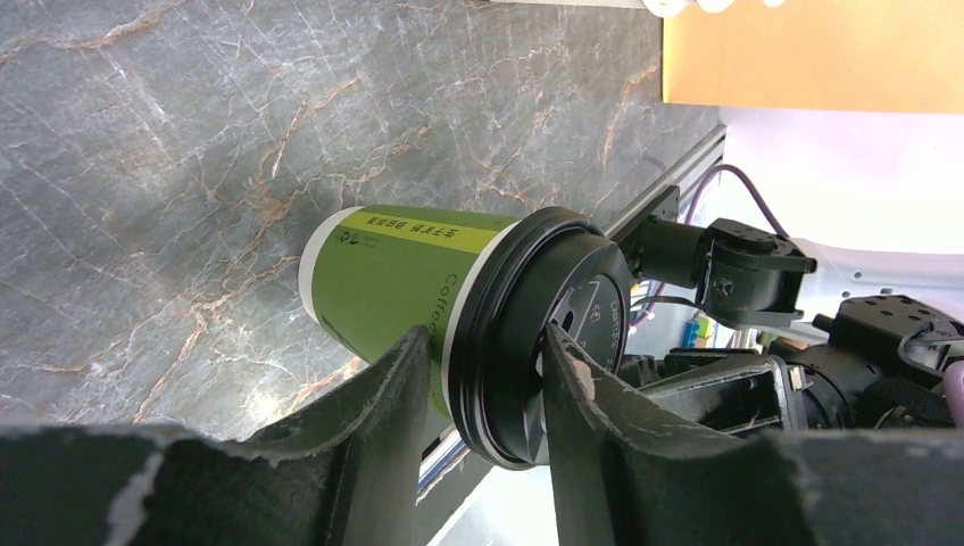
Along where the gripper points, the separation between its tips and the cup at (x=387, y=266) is 0.028 m.
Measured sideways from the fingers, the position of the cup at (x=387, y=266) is 0.033 m to the left.
